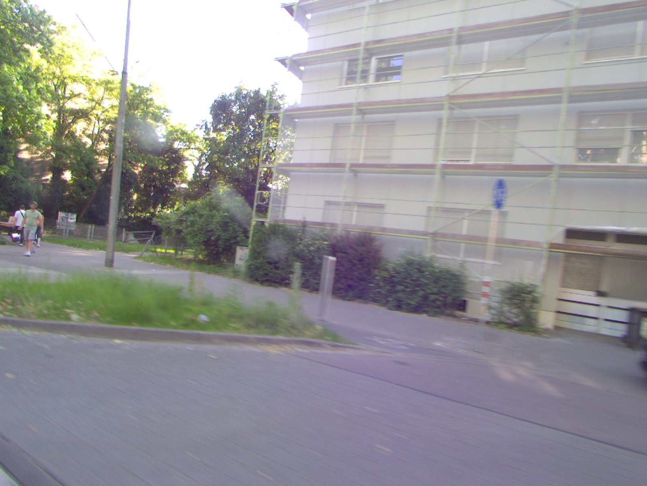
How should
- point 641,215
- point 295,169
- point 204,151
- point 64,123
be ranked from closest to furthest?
point 641,215 → point 295,169 → point 64,123 → point 204,151

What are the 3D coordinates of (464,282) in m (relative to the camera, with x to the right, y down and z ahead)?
(4.28, 1.16, 12.06)

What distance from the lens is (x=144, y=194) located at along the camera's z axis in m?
38.7

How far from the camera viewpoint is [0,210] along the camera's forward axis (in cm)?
2749

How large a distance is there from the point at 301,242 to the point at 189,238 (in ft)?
17.3

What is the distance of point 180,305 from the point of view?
6.53 m

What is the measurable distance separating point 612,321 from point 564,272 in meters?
1.72

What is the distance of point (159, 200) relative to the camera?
38504mm

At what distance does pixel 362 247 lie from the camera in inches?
498

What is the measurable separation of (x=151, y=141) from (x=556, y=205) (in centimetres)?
3499

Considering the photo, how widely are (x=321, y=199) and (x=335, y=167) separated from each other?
4.81 ft

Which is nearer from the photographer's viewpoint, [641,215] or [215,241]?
[641,215]

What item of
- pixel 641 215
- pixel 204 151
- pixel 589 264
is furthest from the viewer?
pixel 204 151

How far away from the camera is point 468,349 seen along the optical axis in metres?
7.77

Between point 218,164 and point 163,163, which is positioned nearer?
point 218,164

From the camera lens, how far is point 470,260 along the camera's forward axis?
1235cm

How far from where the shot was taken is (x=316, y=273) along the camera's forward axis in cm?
1378

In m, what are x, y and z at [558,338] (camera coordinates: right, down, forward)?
(6.02, 2.36, 10.17)

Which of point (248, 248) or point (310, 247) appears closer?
point (310, 247)

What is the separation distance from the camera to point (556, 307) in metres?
11.1

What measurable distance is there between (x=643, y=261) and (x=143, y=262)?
17312 mm

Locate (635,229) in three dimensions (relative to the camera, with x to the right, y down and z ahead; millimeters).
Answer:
(7942, -323, 10191)

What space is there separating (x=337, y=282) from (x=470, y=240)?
410cm
